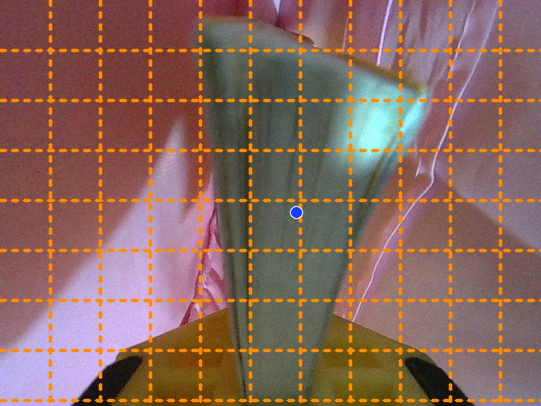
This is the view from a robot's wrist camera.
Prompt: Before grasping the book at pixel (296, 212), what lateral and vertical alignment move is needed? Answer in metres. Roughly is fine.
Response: 0.00 to the right, then 0.05 up

